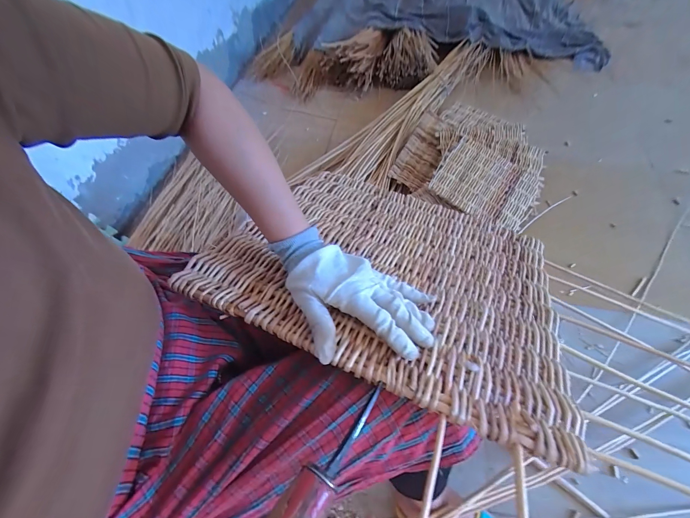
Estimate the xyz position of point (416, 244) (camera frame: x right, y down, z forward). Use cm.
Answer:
(11.8, -2.4, 49.0)

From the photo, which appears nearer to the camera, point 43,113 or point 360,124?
point 43,113

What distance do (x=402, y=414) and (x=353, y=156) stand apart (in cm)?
97.5

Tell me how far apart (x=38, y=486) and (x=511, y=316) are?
0.44 metres

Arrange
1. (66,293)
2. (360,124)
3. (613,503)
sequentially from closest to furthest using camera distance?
(66,293) < (613,503) < (360,124)

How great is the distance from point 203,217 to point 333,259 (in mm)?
818

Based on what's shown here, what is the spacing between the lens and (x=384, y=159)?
3.482 ft

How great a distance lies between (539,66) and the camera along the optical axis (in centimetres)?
136.1

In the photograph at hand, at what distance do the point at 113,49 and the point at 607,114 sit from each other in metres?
1.63

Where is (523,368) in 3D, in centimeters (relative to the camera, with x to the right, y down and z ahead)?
(19.1, 11.8, 32.0)

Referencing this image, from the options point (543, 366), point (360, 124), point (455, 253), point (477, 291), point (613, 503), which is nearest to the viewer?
point (543, 366)

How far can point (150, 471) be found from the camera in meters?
0.28

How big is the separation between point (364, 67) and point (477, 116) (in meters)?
0.53

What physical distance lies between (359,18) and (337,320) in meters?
2.01

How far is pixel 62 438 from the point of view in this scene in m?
0.18

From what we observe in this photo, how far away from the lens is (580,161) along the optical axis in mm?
1059

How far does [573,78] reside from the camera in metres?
1.34

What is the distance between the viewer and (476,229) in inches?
21.48

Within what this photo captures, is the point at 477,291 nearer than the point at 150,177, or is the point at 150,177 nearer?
the point at 477,291

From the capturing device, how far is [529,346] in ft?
1.13

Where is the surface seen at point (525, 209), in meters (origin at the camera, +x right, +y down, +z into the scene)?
(0.572, -0.155, 0.942)

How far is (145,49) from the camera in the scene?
263 millimetres

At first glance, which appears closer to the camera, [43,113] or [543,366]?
[43,113]
